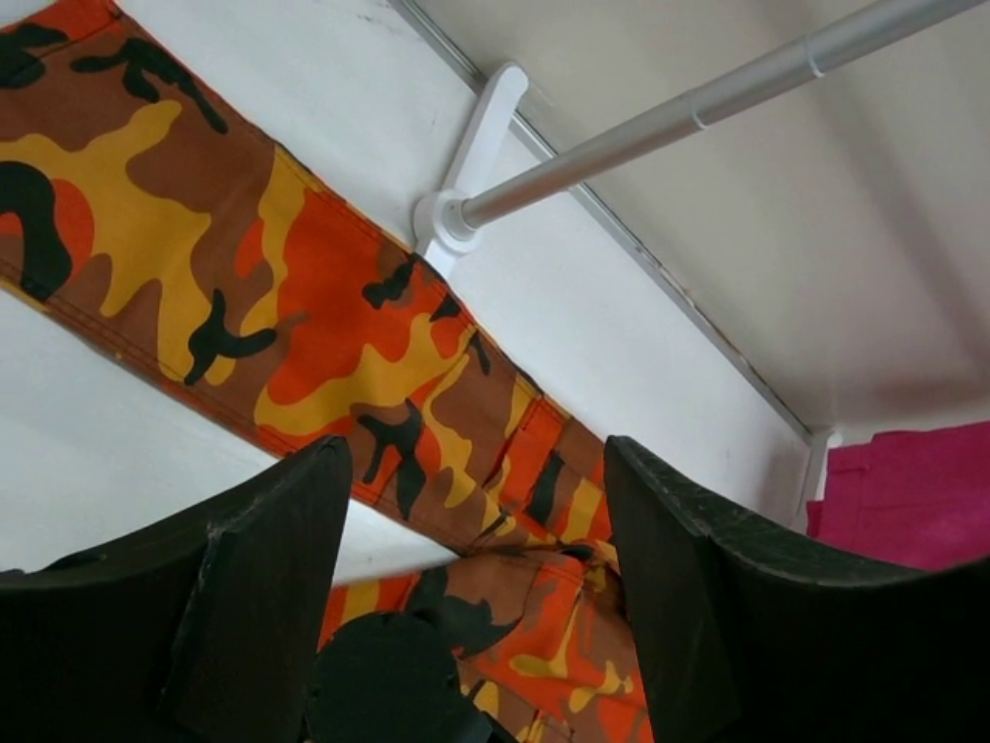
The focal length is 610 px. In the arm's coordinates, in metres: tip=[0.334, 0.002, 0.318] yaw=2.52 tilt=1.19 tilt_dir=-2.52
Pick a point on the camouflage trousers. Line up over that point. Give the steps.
Camouflage trousers: at (163, 231)
Going straight down, the gripper lands at: (189, 473)
Offset right in the picture ~ -0.030 m
Offset up in the picture ~ 0.154 m
Picture right, in the arm's axes = (cos(yaw), sin(yaw)) = (cos(2.52), sin(2.52)) = (-0.813, 0.582)
Picture up, in the arm's axes = (-sin(yaw), cos(yaw)) = (-0.582, -0.813)
Move = offset right * picture right + offset up * picture up = -0.030 * (-0.813, 0.582) + 0.154 * (-0.582, -0.813) = (-0.065, -0.143) m
Goal = tip + move = (0.334, 0.002) + (-0.065, -0.143) = (0.269, -0.141) m
Length of the move = sqrt((-0.065)**2 + (-0.143)**2) = 0.157 m
Lined up before the move (within 0.02 m)? 0.157 >= 0.02, so no
